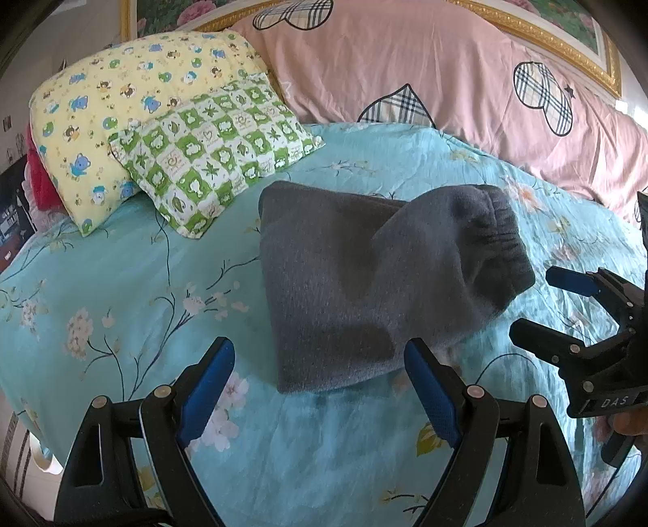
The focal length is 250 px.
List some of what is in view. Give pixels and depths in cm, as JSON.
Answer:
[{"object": "folded pants", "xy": [365, 292], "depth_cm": 14.4}, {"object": "sheet", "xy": [142, 284], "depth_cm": 24.1}]

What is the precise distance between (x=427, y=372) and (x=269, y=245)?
0.137 m

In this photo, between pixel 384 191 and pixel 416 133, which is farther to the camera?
pixel 416 133

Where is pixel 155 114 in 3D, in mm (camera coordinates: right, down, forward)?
(-282, -271, 296)

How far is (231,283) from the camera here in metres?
0.247

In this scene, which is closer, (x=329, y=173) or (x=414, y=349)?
(x=414, y=349)

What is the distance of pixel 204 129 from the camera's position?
31.7 centimetres

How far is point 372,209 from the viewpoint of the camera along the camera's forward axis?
7.80 inches

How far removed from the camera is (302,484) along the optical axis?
0.382ft

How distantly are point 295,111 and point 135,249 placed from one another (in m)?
0.458

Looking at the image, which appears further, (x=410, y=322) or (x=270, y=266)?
(x=270, y=266)

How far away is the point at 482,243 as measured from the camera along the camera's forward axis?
0.170 meters

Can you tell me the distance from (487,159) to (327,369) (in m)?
0.553

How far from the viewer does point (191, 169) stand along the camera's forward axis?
302 millimetres

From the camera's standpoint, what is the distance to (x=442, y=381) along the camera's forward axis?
3.03 inches

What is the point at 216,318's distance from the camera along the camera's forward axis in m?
0.215

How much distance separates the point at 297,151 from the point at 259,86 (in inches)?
6.73

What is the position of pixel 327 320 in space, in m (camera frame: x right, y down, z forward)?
(0.005, 0.026, 0.135)
